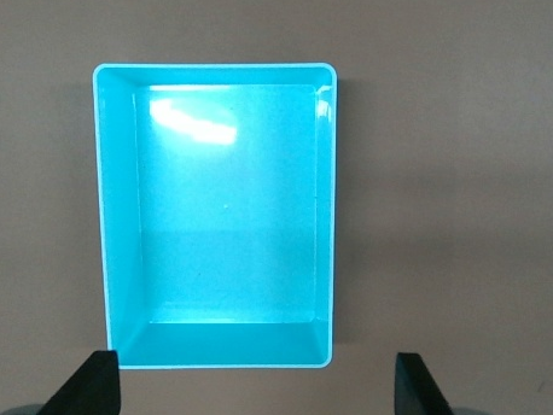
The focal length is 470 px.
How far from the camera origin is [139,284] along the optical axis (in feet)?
1.92

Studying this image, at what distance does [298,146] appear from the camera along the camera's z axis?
573mm

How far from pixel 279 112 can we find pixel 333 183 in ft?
0.45

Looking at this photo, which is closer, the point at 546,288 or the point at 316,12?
the point at 316,12

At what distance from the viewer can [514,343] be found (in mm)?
613

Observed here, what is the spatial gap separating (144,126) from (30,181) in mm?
158

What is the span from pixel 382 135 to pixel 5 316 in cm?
53.2

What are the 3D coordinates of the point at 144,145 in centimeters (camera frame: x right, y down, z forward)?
(-16.1, -7.6, 57.2)

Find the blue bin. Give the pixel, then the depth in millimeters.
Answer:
(215, 215), 586 millimeters

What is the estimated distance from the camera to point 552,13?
548 mm

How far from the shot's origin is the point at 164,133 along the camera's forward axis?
57.0 centimetres

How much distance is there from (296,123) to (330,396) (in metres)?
0.36

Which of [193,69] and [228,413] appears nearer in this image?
[193,69]

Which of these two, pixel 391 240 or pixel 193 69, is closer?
pixel 193 69

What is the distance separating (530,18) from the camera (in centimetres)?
54.9

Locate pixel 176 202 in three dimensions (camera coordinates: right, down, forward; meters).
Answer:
(-0.123, -0.007, 0.583)

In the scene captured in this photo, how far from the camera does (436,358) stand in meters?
0.62

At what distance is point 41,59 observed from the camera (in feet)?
1.83
